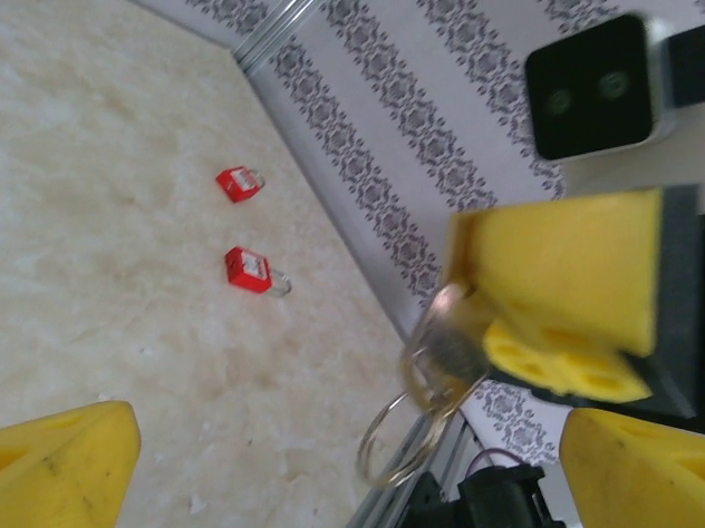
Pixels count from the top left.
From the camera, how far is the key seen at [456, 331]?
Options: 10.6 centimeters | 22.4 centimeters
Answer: 10.6 centimeters
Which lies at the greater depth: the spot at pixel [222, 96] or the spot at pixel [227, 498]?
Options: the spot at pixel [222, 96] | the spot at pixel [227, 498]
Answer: the spot at pixel [222, 96]
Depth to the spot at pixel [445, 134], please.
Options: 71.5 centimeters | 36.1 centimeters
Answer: 71.5 centimeters
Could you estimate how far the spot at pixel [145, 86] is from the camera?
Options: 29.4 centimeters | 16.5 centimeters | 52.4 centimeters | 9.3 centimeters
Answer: 52.4 centimeters
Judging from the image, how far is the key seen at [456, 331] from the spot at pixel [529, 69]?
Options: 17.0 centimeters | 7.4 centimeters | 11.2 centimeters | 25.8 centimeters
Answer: 11.2 centimeters
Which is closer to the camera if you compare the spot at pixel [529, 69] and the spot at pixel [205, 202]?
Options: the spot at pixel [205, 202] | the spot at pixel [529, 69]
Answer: the spot at pixel [529, 69]
